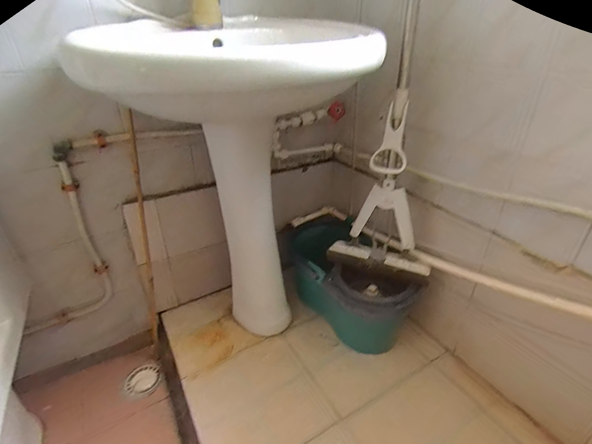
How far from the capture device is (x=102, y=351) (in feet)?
3.370

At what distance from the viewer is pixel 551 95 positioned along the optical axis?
58.0 centimetres

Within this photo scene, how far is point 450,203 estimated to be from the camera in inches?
31.35

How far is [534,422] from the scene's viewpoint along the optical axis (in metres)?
0.749

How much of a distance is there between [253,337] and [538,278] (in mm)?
718

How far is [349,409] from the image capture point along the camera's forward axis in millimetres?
800

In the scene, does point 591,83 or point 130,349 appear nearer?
point 591,83

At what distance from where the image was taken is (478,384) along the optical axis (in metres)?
0.830

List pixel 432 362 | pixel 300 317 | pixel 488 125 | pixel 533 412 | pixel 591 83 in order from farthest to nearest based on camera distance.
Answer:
pixel 300 317 > pixel 432 362 > pixel 533 412 > pixel 488 125 > pixel 591 83

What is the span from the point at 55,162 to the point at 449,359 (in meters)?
1.083

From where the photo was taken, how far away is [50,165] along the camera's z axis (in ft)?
2.561

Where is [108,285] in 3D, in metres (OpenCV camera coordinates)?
(-0.532, 0.180, 0.944)

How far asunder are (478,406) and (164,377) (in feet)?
2.732

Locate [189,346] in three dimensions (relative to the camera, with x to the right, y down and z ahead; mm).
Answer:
(-304, 355, 951)

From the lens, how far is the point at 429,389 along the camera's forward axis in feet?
2.710

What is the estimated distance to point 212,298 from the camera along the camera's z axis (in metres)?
1.136

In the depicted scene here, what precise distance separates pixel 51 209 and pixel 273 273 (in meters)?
0.548

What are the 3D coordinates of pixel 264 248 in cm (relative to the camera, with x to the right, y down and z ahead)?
(-8.4, 7.0, 89.2)

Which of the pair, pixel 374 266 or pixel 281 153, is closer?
pixel 374 266

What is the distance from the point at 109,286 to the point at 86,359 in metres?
0.262

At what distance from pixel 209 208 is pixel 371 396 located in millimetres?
670

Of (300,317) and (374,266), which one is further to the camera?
(300,317)

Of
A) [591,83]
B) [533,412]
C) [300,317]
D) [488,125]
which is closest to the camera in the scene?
[591,83]
